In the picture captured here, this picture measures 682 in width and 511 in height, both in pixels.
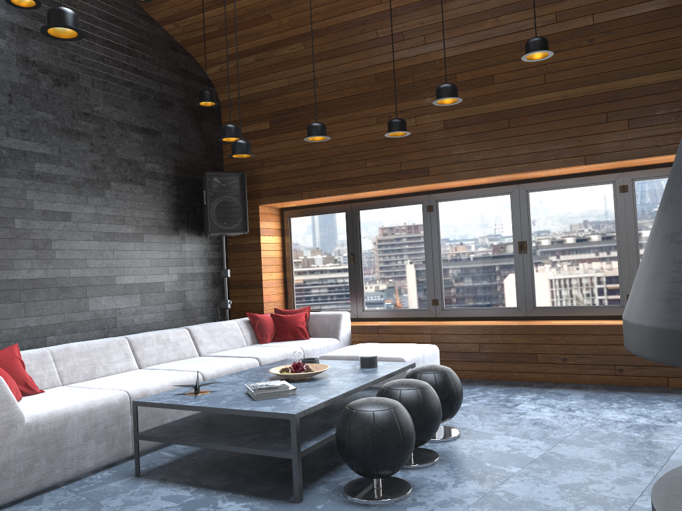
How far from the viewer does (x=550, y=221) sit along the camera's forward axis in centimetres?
588

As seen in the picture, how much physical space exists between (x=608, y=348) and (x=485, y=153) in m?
2.11

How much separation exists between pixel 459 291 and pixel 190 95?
12.4 ft

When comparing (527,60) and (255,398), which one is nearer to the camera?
(255,398)

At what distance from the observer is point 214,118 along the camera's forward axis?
7162 mm

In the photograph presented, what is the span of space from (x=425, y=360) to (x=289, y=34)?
12.3 ft

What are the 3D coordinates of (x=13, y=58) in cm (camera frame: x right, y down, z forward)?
(-273, -164, 493)

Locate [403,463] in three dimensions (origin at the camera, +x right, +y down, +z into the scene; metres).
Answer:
(0.30, 1.02, 2.87)

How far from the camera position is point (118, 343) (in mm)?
4583

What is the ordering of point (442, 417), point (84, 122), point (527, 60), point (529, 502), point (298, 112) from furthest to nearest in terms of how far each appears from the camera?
point (298, 112) > point (84, 122) > point (527, 60) > point (442, 417) > point (529, 502)

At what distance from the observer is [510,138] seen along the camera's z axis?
5.60m

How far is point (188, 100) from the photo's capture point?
678 centimetres

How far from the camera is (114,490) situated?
3171 millimetres

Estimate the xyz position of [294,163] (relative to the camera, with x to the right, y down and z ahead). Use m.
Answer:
(-0.54, -1.04, 6.77)

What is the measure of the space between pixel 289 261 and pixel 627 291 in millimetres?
3790

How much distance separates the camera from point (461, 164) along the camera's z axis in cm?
582

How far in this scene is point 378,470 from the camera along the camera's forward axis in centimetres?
282

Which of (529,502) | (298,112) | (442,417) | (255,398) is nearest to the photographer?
(529,502)

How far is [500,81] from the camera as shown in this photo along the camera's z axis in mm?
5647

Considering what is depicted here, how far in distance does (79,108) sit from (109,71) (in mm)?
569

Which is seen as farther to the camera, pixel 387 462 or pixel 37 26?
pixel 37 26

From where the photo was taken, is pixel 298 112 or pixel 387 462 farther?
pixel 298 112

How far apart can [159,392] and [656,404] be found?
360cm
